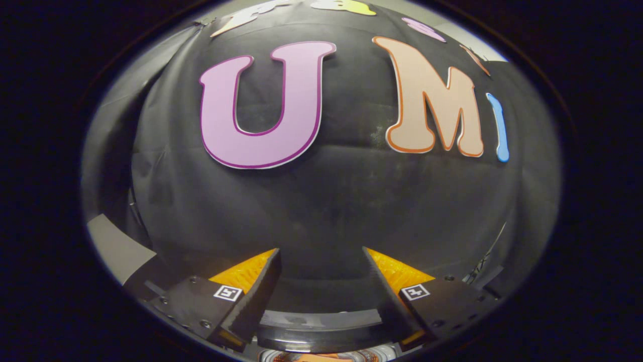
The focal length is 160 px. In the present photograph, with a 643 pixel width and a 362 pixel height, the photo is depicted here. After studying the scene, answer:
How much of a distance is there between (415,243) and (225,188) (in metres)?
0.45

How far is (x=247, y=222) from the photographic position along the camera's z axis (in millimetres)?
322

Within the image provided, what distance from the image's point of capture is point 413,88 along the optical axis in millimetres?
208

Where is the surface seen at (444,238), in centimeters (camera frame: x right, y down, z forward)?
(31.6, 15.3, 33.2)

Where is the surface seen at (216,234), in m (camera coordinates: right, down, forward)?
(-0.277, 0.136, 0.337)

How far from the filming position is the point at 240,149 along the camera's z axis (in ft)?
0.89

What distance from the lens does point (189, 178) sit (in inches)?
11.62

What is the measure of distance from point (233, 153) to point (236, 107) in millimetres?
105

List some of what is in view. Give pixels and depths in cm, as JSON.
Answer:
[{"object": "black cloth wall", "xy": [321, 211], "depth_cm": 30.4}]

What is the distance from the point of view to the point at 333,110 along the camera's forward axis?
0.24 meters

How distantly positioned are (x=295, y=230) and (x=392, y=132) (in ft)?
0.90

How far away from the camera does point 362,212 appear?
30.3 cm

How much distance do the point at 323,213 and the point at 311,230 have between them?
1.95 inches

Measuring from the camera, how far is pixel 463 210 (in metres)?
0.31

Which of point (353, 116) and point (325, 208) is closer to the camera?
point (353, 116)

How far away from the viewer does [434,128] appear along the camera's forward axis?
9.46 inches

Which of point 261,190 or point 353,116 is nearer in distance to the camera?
point 353,116

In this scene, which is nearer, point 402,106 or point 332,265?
point 402,106
